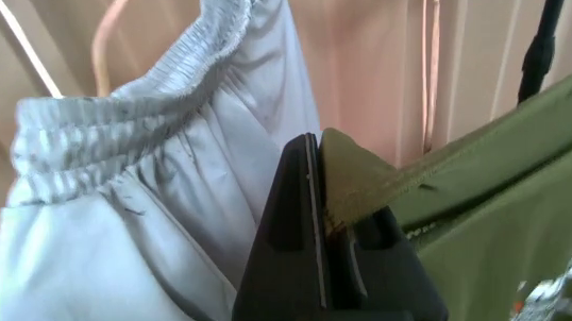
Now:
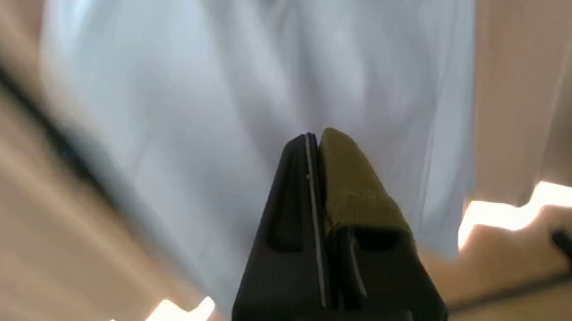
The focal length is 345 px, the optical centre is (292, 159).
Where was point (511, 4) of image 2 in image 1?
[350, 108]
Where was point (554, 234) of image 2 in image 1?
hidden
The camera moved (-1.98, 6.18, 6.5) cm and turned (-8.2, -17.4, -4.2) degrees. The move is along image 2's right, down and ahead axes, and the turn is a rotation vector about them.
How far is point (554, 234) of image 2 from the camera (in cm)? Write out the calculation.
Match in image 1: hidden, so can't triangulate
Estimated depth ≈ 87.8 cm
